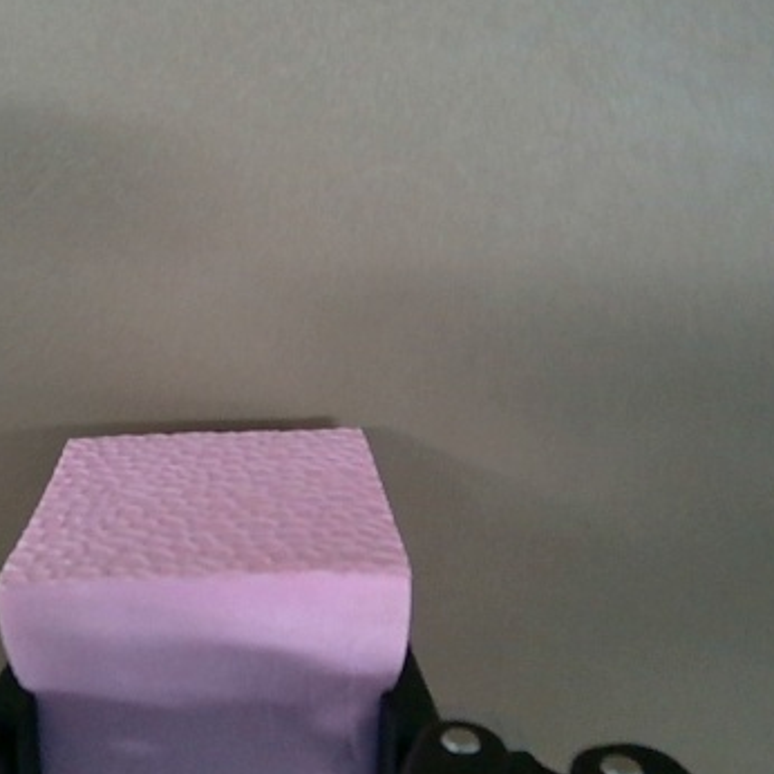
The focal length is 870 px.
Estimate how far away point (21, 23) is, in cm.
16.2
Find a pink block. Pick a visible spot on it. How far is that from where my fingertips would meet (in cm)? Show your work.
Where the fingertips would meet: at (221, 686), depth ≈ 16.4 cm
Pink block: at (202, 589), depth ≈ 12.0 cm
Ahead = object depth - fingertip depth = 12.0 - 16.4 = -4.4 cm
Right of the fingertips ≈ 0.0 cm
Down from the fingertips ≈ -3.0 cm
Total distance = √(ahead² + right² + down²) = √((-4.4)² + 0.0² + (-3.0)²) = 5.3 cm
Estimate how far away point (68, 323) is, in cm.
17.7
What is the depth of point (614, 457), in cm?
18.9
